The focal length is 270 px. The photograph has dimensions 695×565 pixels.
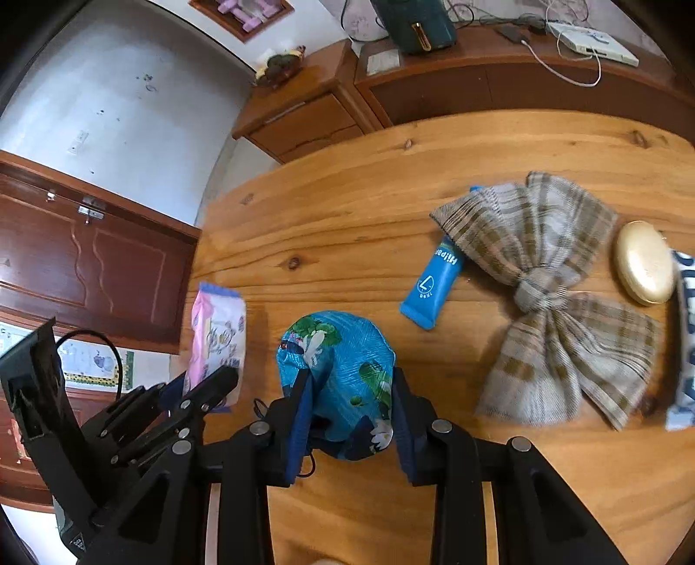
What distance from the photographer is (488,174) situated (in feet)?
0.519

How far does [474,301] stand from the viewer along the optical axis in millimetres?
155

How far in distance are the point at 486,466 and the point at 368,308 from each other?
0.490ft

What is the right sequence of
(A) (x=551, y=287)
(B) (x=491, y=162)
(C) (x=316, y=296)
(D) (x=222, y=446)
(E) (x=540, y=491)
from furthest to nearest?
(C) (x=316, y=296), (B) (x=491, y=162), (A) (x=551, y=287), (D) (x=222, y=446), (E) (x=540, y=491)

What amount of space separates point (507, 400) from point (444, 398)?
0.047m

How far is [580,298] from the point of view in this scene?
10.2cm

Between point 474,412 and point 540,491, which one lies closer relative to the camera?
point 540,491

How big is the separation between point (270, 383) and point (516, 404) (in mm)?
204

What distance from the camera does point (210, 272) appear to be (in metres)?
0.334

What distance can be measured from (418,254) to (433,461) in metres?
0.147

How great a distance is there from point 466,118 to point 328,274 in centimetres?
18.5

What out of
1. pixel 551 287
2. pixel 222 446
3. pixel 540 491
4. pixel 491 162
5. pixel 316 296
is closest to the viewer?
pixel 540 491

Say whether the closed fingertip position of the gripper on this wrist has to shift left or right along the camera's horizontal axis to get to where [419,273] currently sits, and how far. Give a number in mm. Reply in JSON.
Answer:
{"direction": "right", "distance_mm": 47}

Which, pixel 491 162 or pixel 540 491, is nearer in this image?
pixel 540 491

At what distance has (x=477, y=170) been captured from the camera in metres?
0.165

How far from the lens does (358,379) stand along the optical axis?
0.107 metres

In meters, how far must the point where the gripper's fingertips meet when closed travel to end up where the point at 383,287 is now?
0.085

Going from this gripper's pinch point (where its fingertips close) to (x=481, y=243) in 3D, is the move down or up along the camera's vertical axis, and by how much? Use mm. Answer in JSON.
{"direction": "up", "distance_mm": 68}

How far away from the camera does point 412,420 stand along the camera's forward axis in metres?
0.078

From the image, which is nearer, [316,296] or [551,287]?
[551,287]

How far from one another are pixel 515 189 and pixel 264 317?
0.786 feet

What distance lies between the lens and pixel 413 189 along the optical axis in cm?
19.6

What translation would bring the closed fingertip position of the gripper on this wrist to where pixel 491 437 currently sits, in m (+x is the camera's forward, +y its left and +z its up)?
(0.000, -0.084, -0.046)

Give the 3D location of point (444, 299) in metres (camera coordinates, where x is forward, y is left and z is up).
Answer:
(0.157, -0.057, 0.000)

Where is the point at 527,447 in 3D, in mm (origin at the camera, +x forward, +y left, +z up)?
(57, -52, -43)

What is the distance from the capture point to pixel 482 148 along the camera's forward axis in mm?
162

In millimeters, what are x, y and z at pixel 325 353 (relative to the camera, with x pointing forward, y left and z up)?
(113, 11, -23)
